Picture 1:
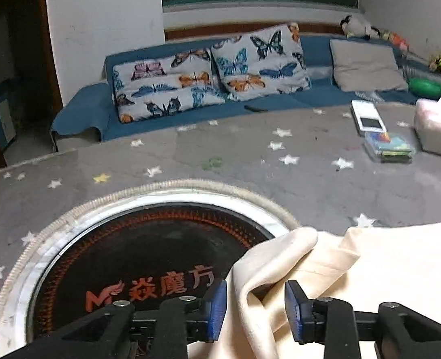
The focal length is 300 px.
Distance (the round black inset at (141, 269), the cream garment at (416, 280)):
9 inches.
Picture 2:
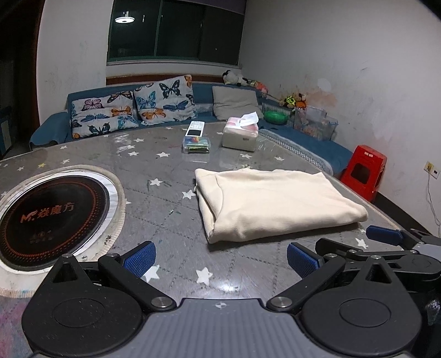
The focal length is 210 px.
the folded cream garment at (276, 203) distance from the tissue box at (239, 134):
11 inches.
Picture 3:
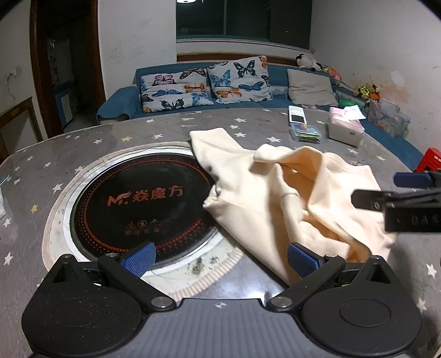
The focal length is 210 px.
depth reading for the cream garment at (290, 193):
7 inches.
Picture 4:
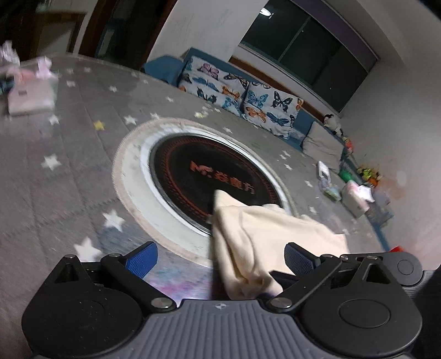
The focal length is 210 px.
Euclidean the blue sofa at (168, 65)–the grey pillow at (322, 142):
74 inches.
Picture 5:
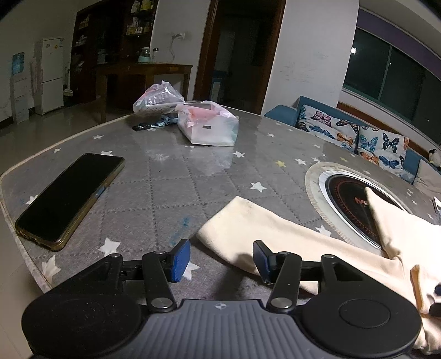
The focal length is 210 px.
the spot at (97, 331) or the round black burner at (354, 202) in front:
The spot at (97, 331).
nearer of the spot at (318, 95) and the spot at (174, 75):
The spot at (318, 95).
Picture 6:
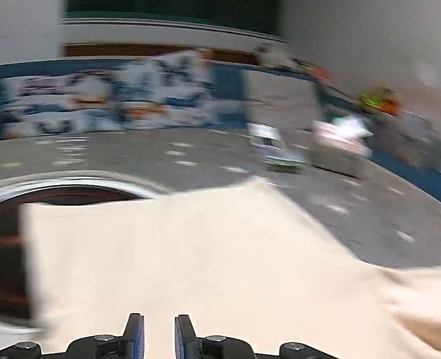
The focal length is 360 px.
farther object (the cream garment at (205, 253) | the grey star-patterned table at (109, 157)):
The grey star-patterned table.
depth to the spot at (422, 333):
9 inches.
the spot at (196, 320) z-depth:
9 inches.
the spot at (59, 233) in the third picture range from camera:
8 inches.
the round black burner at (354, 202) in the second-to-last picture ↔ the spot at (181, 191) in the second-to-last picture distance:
12 inches.
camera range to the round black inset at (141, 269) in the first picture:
10 inches.
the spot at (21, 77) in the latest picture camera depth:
67 inches.
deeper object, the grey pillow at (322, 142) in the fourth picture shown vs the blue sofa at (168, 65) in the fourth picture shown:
The grey pillow.
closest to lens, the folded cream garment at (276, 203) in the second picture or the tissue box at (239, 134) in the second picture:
The folded cream garment.
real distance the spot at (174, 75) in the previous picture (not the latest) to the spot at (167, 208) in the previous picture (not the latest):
100 inches.
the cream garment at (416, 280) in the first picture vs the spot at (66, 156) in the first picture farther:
The spot at (66, 156) in the first picture.
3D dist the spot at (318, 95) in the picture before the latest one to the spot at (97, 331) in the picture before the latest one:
92 inches.
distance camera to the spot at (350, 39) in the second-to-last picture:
53 inches.
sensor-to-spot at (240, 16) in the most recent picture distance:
123 inches.
